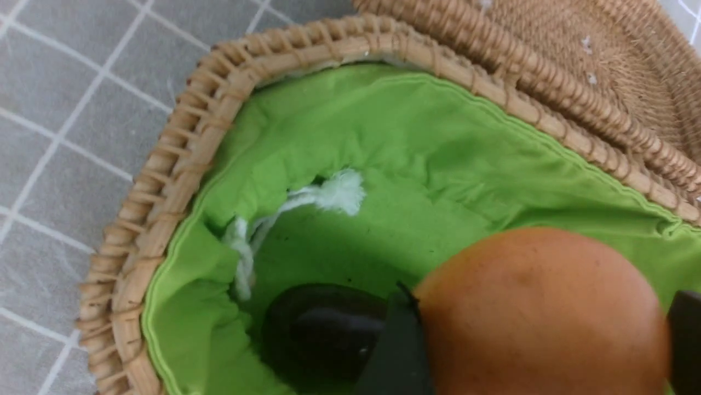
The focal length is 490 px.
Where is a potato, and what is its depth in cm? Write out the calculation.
Location: (541, 312)
Edges: (420, 311), (663, 311)
Span in the image = 663 - 420 = 243 px
True span: about 5.2 cm
Distance = focal length * true span / span in the image = 490 * 5.2 / 243 = 10.5 cm
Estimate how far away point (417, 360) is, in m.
0.083
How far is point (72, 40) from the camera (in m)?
0.243
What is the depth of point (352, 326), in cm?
22.0
